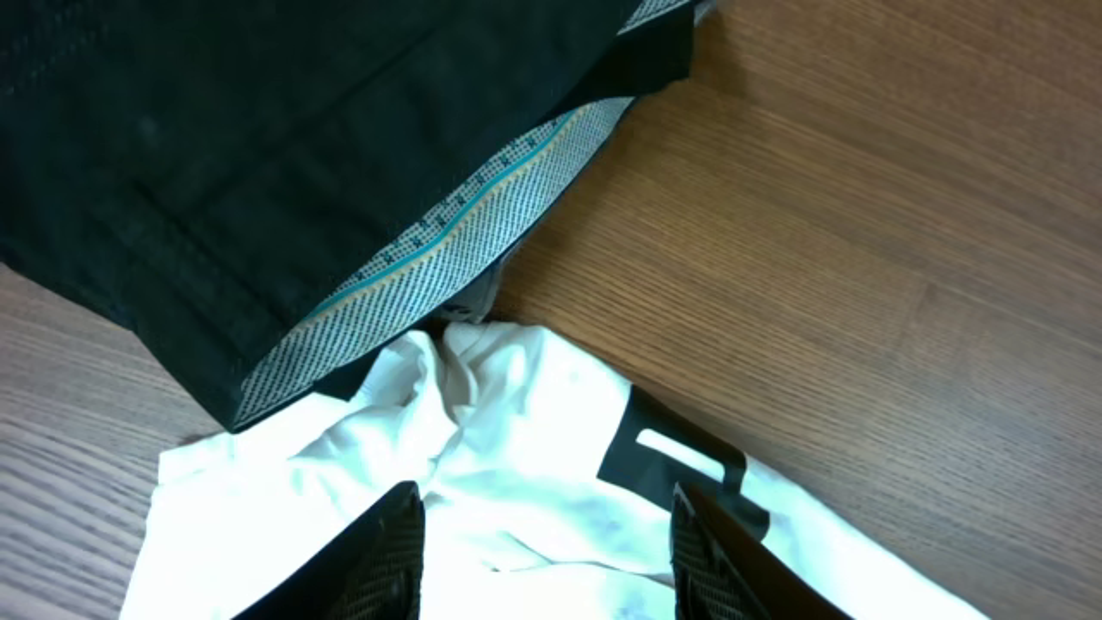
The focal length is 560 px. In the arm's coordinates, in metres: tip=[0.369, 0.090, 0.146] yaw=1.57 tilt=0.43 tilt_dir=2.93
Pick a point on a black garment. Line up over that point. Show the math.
Black garment: pixel (238, 135)
Where the gripper would land: (517, 375)
Gap right in the picture ≈ -0.072 m
Gap up in the picture ≈ 0.075 m
Picture right, in the arm's axes = (cos(yaw), sin(yaw)) = (cos(1.57), sin(1.57)) = (0.001, 1.000)
Picture up, in the arm's axes = (-sin(yaw), cos(yaw)) = (-1.000, 0.001)
Move = gap right × picture right + gap up × picture up = -0.072 × (0.001, 1.000) + 0.075 × (-1.000, 0.001) = (-0.075, -0.072) m
Goal = tip + move = (0.369, 0.090) + (-0.075, -0.072) = (0.294, 0.018) m
Distance to move = √((-0.075)² + (-0.072)²) = 0.104 m
Lined up before the move (within 0.02 m)? 0.104 ≥ 0.02, so no
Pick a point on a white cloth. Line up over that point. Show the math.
White cloth: pixel (479, 419)
Where the gripper would land: (517, 375)
Gap right in the picture ≈ -0.016 m
Gap up in the picture ≈ -0.019 m
Picture right, in the arm's axes = (cos(yaw), sin(yaw)) = (cos(1.57), sin(1.57)) = (0.001, 1.000)
Picture up, in the arm's axes = (-sin(yaw), cos(yaw)) = (-1.000, 0.001)
Move = gap right × picture right + gap up × picture up = -0.016 × (0.001, 1.000) + (-0.019) × (-1.000, 0.001) = (0.019, -0.016) m
Goal = tip + move = (0.369, 0.090) + (0.019, -0.016) = (0.388, 0.074) m
Distance to move = √(0.019² + (-0.016)²) = 0.025 m
Lined up before the move (within 0.02 m)? 0.025 ≥ 0.02, so no
